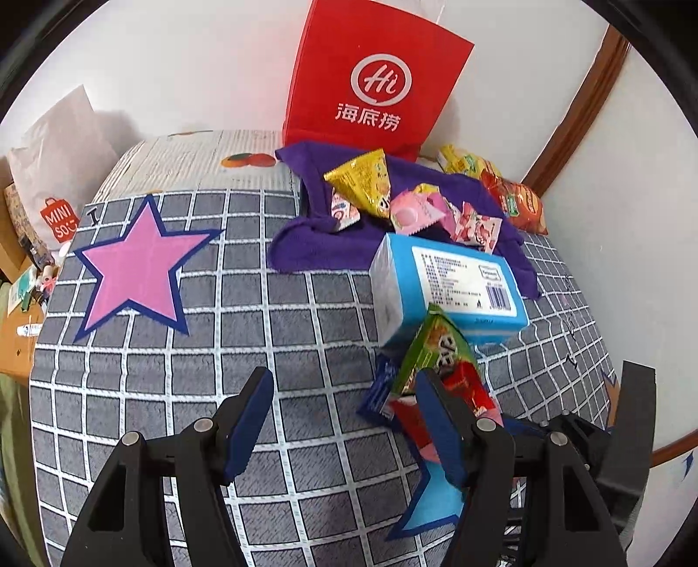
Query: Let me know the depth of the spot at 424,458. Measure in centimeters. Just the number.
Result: 18.7
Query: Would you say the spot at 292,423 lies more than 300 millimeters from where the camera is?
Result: no
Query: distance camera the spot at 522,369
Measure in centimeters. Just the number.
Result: 26.6
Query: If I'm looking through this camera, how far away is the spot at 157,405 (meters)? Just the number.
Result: 0.156
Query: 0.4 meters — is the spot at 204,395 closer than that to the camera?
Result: yes
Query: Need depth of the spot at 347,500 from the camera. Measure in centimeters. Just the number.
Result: 15.5
